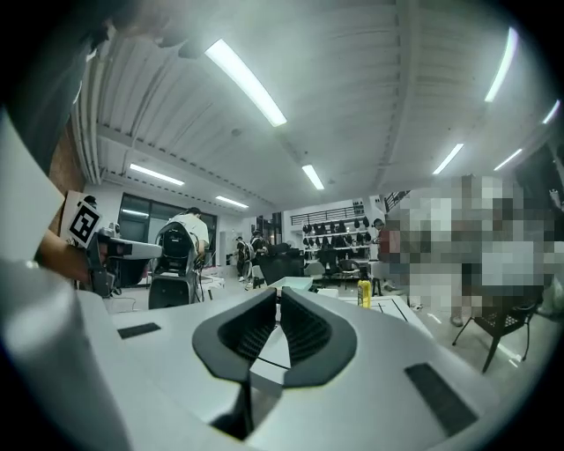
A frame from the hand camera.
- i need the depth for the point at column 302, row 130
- around 193 centimetres
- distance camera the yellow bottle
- around 50 centimetres
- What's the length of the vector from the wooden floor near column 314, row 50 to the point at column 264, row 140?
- wooden floor not visible
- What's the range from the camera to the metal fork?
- not in view
